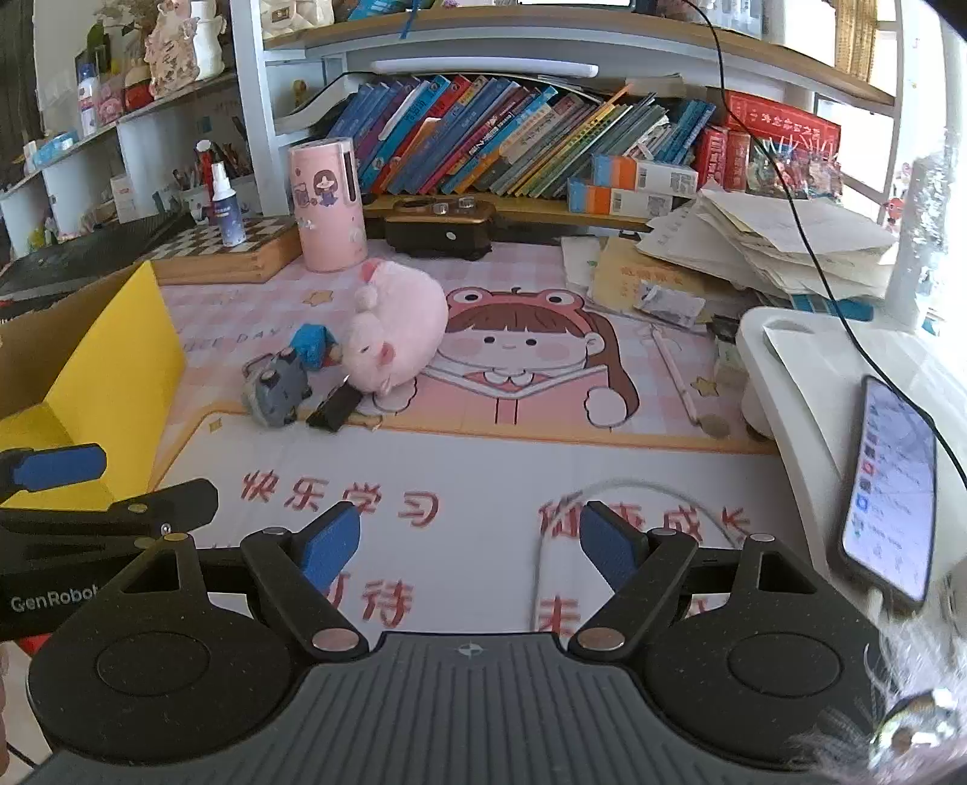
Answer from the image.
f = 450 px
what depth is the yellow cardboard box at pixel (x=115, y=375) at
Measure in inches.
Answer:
9.8 in.
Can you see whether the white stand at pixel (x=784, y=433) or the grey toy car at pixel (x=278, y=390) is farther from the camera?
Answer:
The grey toy car.
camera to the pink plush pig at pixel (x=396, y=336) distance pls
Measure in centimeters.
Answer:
30.8 cm.
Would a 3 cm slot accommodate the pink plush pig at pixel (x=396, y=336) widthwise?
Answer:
No.
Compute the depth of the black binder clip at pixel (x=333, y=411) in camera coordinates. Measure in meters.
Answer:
0.308 m.
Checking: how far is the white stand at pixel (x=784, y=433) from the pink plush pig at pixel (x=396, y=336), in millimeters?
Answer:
258 mm.
